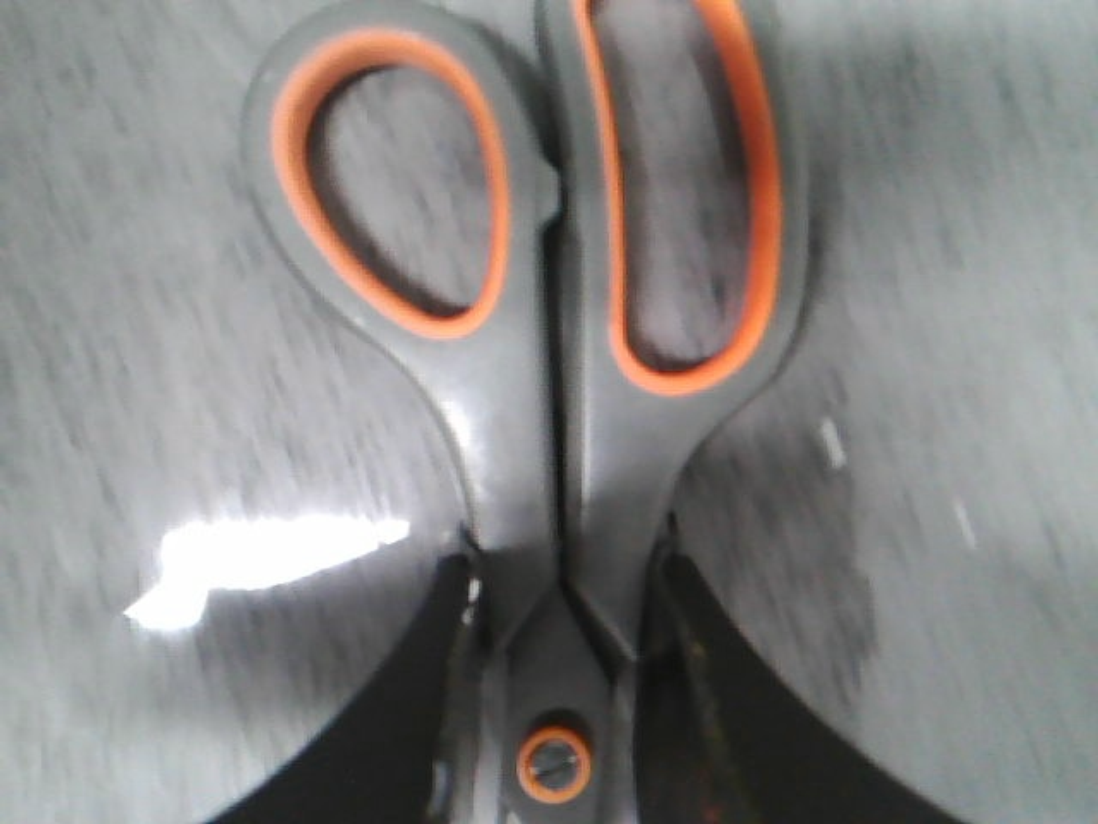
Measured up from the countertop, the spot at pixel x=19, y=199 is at 0.00 m.
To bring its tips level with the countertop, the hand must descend 0.02 m.
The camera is 0.14 m above the countertop.
